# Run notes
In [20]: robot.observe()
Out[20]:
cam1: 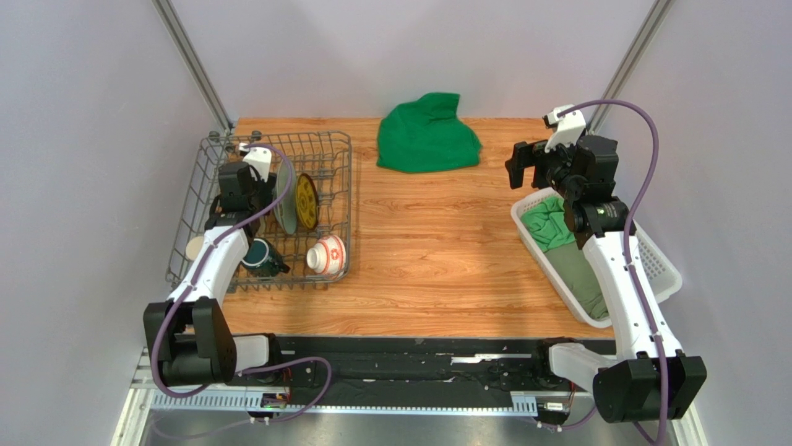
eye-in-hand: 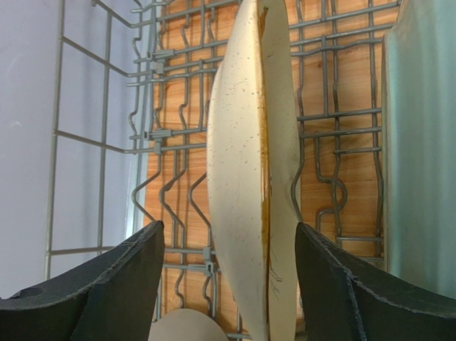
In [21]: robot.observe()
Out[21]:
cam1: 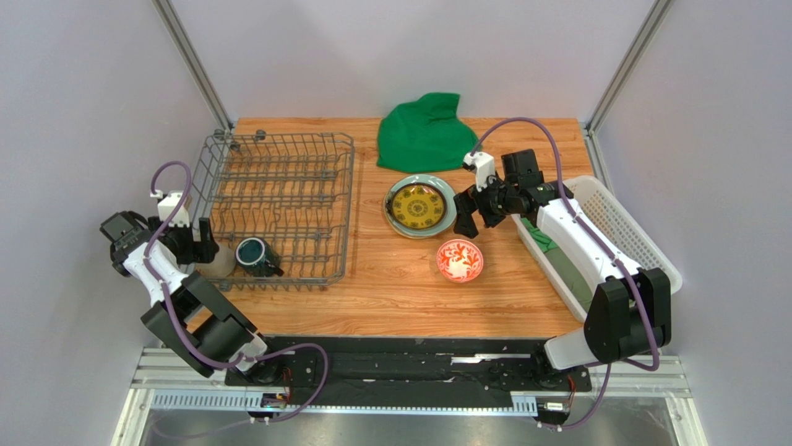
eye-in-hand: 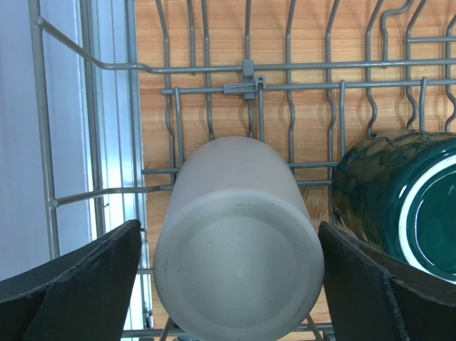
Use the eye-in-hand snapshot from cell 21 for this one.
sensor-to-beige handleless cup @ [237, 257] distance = 12 centimeters
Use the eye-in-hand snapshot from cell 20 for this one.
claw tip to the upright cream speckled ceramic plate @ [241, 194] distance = 3 centimeters
